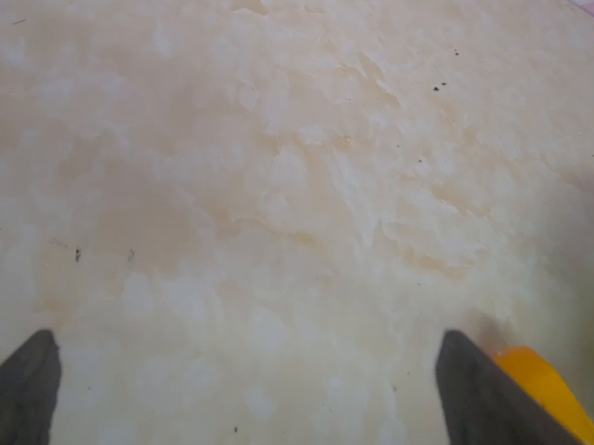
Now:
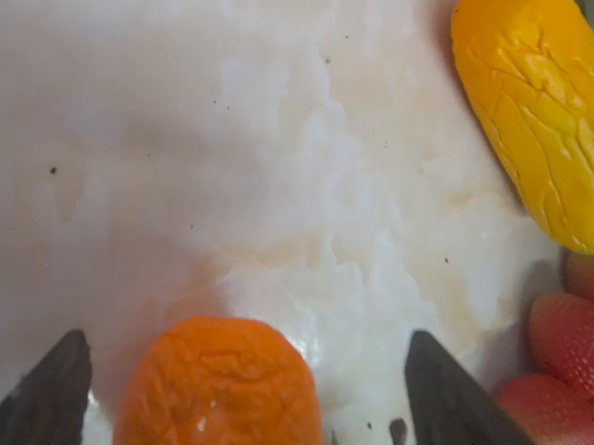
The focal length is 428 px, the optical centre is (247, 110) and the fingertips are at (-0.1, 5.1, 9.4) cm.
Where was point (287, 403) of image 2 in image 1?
out of view
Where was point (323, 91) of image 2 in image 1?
[391, 411]
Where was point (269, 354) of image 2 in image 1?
out of view
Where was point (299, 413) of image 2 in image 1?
out of view
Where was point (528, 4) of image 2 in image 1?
[533, 381]
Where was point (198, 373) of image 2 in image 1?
out of view
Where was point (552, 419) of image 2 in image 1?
out of view
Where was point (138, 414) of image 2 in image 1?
out of view
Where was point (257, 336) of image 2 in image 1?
out of view
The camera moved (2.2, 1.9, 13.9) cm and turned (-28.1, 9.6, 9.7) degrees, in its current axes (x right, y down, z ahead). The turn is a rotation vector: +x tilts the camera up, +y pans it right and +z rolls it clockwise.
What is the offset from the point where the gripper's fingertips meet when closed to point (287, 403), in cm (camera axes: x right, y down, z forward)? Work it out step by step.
In image 1: out of view, so can't triangulate
Depth ≈ 10.0 cm
Right of the camera ≈ 0.9 cm
Down from the camera ≈ 6.4 cm
Offset = (right, down, depth) - fingertips = (0.9, 6.4, 10.0) - (-0.1, 5.1, 9.4) = (1.0, 1.3, 0.6) cm
Between the fingers? maybe
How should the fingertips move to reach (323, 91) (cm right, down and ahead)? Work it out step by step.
In image 1: (391, 411)
Lens distortion: small, but non-square pixels can throw off triangulation
Depth ≈ 15.7 cm
Right of the camera = (x - centre x) × depth / focal length = (323 - 247) × 15.7 / 428 = 2.8 cm
Down from the camera = (y - centre y) × depth / focal length = (91 - 110) × 15.7 / 428 = -0.7 cm
Offset = (right, down, depth) - fingertips = (2.8, -0.7, 15.7) - (-0.1, 5.1, 9.4) = (2.9, -5.8, 6.3) cm
Between the fingers? no
